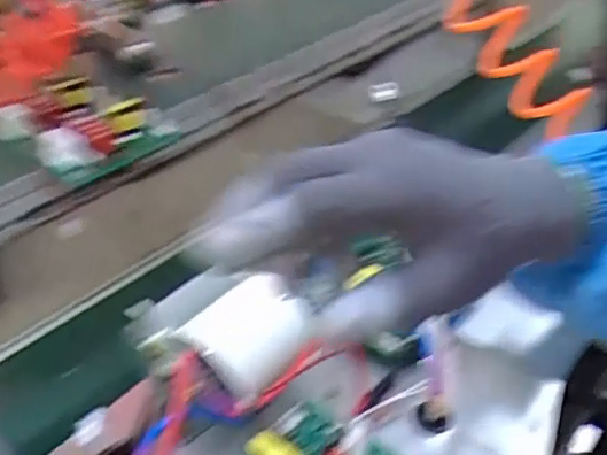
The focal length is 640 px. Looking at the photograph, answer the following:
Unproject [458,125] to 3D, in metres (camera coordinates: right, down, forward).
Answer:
(0.323, -0.212, 1.307)

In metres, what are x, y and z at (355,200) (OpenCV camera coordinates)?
(0.020, -0.010, 0.246)

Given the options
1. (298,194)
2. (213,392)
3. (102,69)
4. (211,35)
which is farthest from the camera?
(211,35)

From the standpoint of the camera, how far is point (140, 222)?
44.23 inches

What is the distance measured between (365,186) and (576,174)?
0.114m

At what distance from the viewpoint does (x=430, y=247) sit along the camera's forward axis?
24.4 cm

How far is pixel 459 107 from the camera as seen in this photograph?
129.9 centimetres

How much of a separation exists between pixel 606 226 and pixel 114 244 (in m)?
0.968

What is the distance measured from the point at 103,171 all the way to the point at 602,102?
623 millimetres

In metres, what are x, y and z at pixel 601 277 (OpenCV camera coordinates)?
(0.139, 0.023, 0.290)

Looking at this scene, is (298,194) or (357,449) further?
(357,449)

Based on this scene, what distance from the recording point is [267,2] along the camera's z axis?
3.503ft

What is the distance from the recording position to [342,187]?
0.248m

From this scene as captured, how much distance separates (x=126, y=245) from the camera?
1146 mm

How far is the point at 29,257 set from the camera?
1095mm

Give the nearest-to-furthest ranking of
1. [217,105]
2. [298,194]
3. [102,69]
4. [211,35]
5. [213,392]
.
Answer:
[298,194] → [213,392] → [217,105] → [102,69] → [211,35]

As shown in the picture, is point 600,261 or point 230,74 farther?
point 230,74

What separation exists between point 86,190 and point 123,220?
0.463 meters

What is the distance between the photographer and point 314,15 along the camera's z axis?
1.058 metres

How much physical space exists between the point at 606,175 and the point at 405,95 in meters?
1.364

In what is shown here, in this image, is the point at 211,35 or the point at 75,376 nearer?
the point at 75,376

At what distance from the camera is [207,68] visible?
1.344 meters

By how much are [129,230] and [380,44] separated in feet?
1.759
